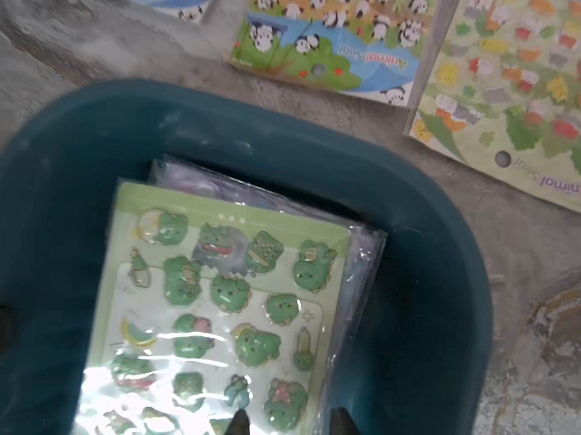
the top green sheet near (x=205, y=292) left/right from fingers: left: 0.04 meters
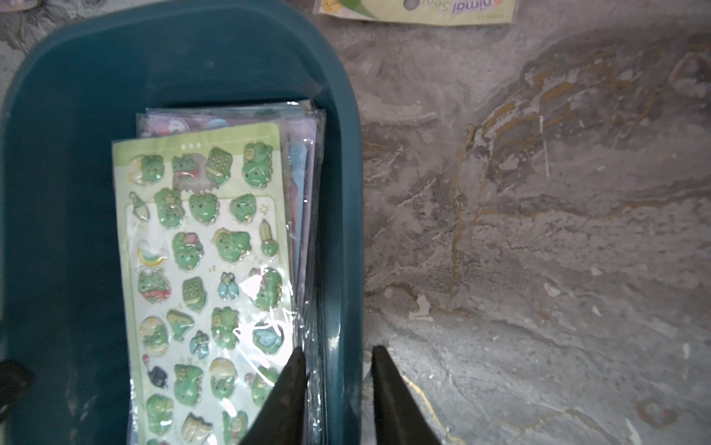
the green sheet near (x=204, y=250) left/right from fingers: left: 0.07 meters
